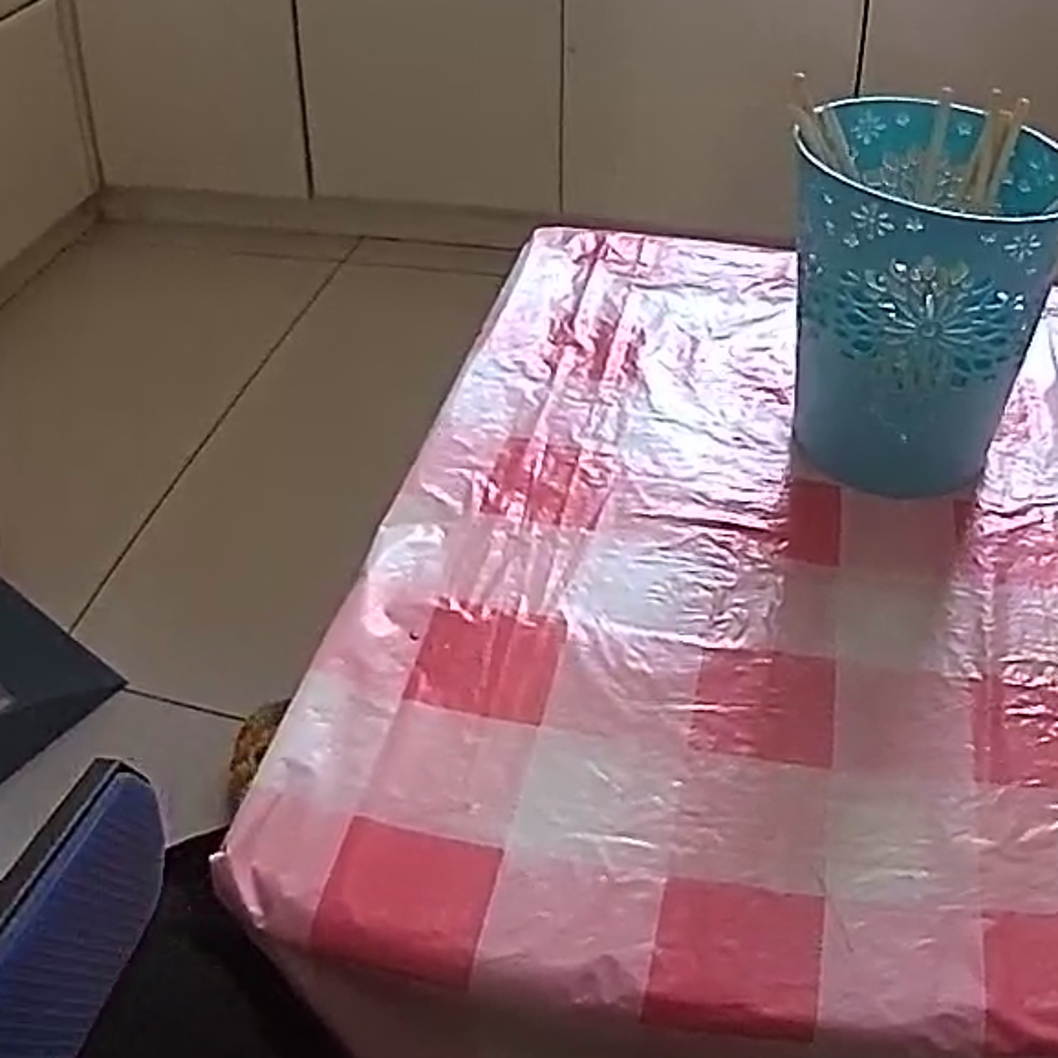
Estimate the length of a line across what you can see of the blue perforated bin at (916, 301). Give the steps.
Actual size: about 11.1 cm
Opposite edges: (798, 252), (1030, 343)
Apparent size = sqrt((1030 - 798)^2 + (343 - 252)^2) = 249 px
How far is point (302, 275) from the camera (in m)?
1.521
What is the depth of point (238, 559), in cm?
109.3
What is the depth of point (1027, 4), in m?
1.188
